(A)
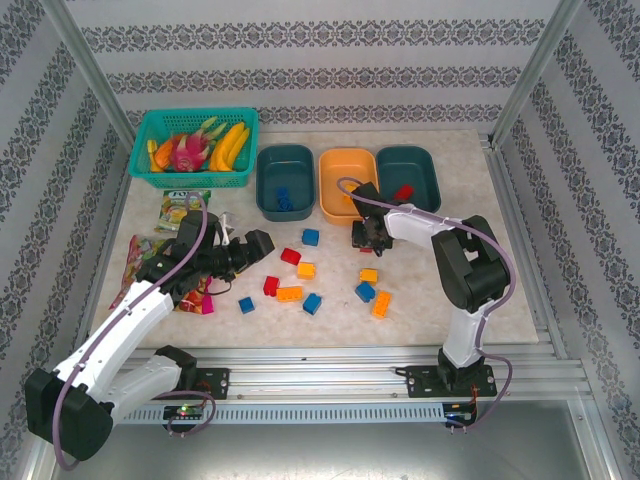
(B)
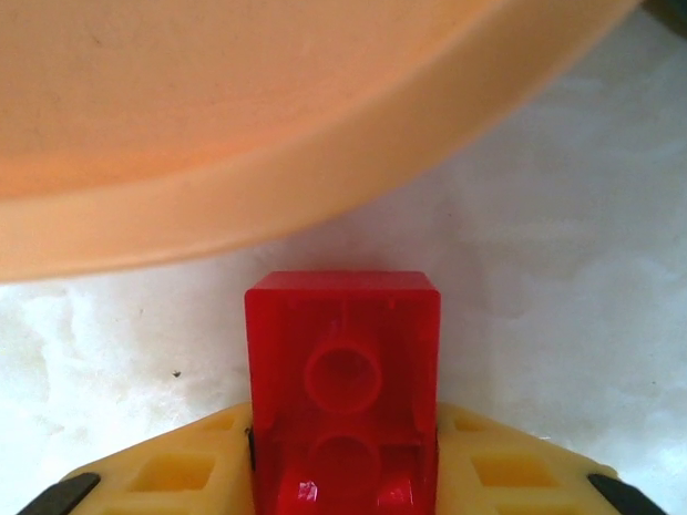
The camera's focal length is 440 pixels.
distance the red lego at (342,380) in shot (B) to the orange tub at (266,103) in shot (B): 5.5 cm.
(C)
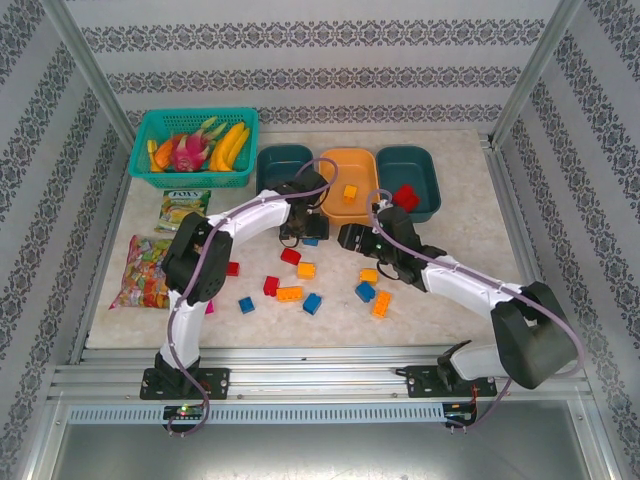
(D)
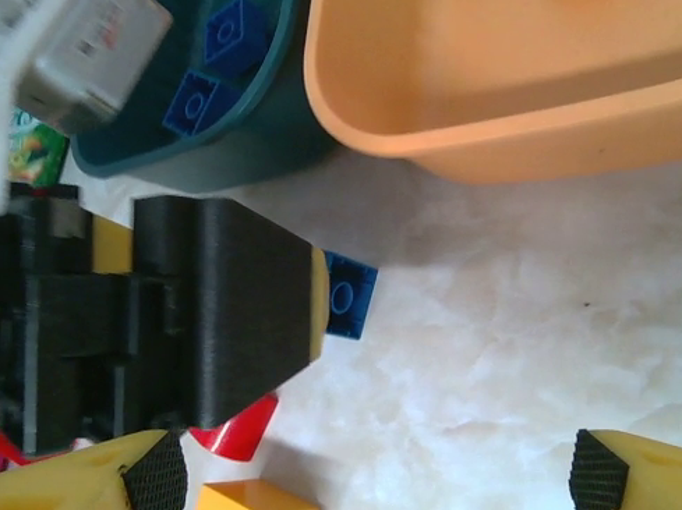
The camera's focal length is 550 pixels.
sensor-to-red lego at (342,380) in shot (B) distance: 7.3 cm.
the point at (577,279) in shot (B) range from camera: 9.0 cm.
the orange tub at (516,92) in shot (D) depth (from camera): 21.2 cm.
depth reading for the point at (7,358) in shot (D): 14.1 cm.
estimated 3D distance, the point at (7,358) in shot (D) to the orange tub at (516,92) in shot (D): 19.0 cm.
